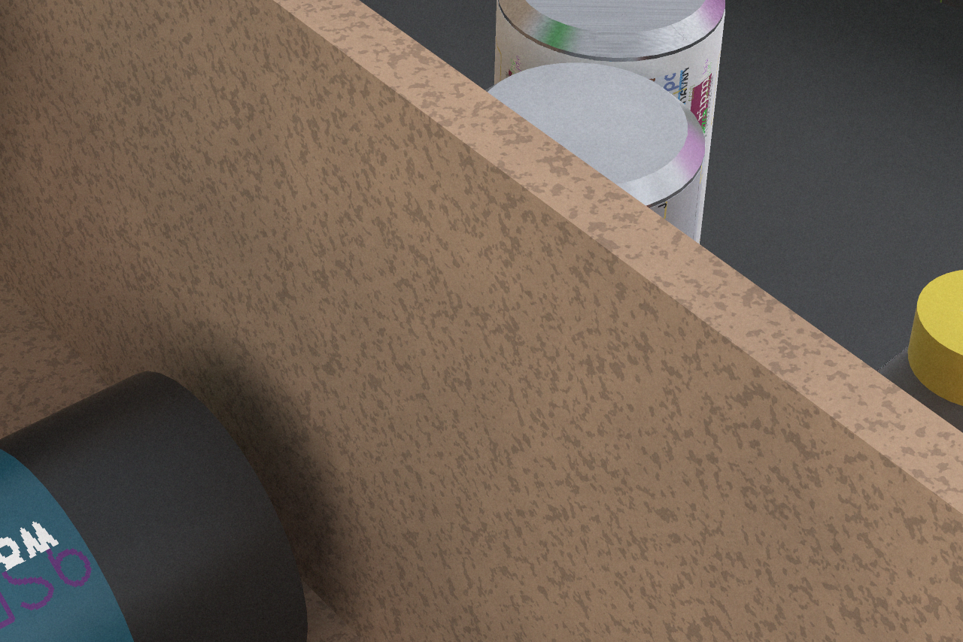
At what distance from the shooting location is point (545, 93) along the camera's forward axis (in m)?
0.465

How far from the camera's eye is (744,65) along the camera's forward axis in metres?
0.715

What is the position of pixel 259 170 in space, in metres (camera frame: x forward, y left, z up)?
(0.460, 0.047, 0.032)

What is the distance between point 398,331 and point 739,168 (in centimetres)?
25.6

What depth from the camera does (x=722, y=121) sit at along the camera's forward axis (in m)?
0.691

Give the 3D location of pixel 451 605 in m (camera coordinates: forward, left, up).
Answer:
(0.473, 0.006, -0.062)

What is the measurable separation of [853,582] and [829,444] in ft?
0.084

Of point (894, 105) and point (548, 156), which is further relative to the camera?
point (894, 105)

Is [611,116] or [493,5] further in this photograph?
[493,5]

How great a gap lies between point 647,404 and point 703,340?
25mm

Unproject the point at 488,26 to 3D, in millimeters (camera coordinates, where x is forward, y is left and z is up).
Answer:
(730, -2, 99)

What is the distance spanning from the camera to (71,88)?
20.57 inches

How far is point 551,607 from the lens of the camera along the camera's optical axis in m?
0.436

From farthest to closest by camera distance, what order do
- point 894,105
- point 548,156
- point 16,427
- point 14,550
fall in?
point 894,105, point 16,427, point 14,550, point 548,156

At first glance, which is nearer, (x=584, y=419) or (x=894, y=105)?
(x=584, y=419)

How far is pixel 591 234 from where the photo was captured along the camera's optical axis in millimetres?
371

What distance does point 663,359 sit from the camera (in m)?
0.368

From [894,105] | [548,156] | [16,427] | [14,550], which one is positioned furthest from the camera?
[894,105]

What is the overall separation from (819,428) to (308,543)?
207mm

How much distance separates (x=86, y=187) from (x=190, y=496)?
116mm

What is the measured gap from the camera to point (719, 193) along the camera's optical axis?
66.2cm

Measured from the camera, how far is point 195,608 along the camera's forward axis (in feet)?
1.484

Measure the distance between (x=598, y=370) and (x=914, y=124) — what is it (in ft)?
1.101
